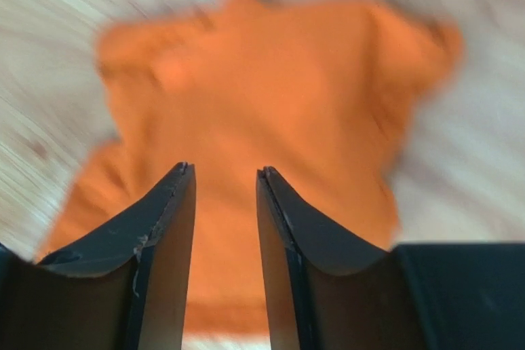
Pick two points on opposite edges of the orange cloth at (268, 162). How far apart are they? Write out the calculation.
True span ≈ 17.9 cm
Edges: (110, 110), (393, 203)
Span in the image = √((393 - 110)² + (203 - 110)²) = 298 px
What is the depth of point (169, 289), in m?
0.087
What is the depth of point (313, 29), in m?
0.228
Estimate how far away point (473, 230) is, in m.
0.240
